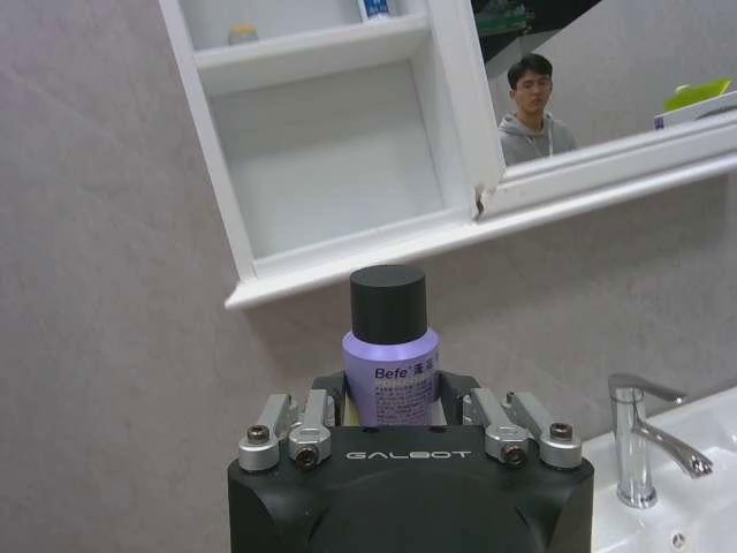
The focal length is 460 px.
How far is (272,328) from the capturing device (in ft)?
1.95

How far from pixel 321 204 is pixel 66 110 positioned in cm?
32.1

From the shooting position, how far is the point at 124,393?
57.3 cm

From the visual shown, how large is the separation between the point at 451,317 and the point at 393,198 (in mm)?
184

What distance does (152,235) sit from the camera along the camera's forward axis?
1.845 ft

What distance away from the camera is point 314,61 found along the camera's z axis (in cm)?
53.4

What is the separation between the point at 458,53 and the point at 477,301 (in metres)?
0.32

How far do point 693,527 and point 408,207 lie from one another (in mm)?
563

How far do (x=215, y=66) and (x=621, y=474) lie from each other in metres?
0.73

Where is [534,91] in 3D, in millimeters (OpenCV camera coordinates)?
(219, -252, 598)

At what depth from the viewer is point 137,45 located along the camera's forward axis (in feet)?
1.78

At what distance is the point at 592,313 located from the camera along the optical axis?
2.236 ft

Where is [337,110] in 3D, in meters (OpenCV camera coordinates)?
(-0.041, -0.225, 0.593)

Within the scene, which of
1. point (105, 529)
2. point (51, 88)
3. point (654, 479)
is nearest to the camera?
point (51, 88)

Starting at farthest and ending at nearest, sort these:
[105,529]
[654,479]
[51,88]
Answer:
[654,479] → [105,529] → [51,88]

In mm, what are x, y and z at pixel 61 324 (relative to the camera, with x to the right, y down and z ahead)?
(-377, 52, 553)

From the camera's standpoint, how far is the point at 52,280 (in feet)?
1.79

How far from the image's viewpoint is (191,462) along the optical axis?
59.6 centimetres

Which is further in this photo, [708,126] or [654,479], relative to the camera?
[654,479]

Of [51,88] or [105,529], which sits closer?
[51,88]

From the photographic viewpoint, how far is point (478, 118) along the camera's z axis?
521mm

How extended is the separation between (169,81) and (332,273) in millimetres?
317
